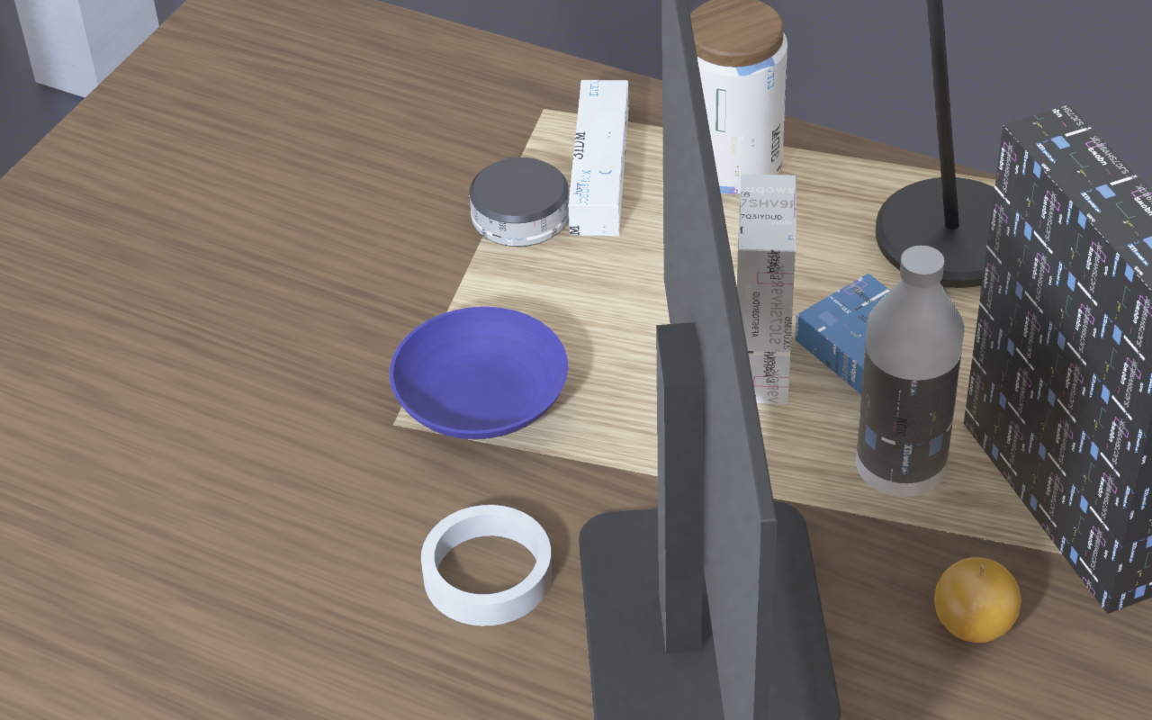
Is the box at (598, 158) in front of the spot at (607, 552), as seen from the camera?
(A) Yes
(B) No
(B)
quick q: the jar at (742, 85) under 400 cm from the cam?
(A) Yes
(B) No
(A)
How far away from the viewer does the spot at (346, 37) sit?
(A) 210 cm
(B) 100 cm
(A)
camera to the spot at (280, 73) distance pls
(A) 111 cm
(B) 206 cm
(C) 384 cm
(B)
